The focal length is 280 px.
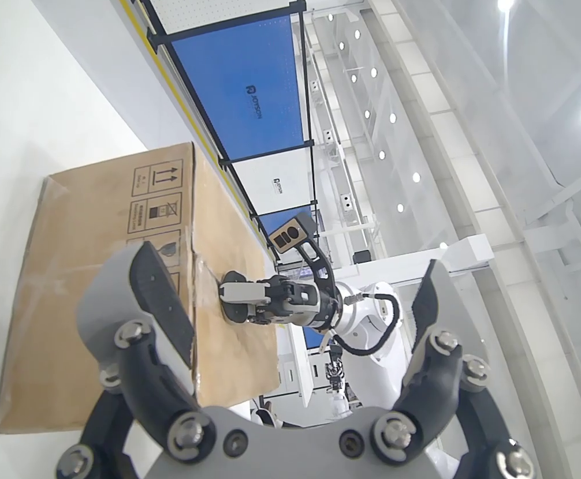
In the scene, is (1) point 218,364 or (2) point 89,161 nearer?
(1) point 218,364

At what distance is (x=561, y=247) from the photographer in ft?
13.367

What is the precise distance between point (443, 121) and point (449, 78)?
941 millimetres

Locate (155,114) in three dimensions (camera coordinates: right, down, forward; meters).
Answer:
(-0.945, -0.873, 1.923)

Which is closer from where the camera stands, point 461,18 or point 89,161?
point 89,161

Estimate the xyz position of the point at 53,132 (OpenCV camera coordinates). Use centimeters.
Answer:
(-26.6, -12.0, 30.2)

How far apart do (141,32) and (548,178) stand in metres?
5.442

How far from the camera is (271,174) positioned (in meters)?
3.488

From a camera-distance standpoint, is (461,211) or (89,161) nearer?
(89,161)

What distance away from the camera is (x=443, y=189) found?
5802 mm

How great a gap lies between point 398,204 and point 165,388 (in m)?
7.443

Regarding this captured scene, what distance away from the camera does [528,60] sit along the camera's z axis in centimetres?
388.7

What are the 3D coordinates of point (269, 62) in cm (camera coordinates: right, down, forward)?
(-17.6, -146.5, 229.1)

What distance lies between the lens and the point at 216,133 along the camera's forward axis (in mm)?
2851

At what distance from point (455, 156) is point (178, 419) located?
6353 mm

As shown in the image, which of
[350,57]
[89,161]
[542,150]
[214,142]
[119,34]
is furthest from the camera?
[350,57]

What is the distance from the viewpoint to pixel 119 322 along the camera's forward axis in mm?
82

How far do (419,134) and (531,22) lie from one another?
8.861 feet

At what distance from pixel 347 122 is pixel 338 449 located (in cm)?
810.6

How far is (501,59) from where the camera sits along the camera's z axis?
4374mm

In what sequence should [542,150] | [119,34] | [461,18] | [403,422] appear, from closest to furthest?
1. [403,422]
2. [119,34]
3. [542,150]
4. [461,18]

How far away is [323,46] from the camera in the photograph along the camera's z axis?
290.94 inches

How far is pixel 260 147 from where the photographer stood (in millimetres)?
3102
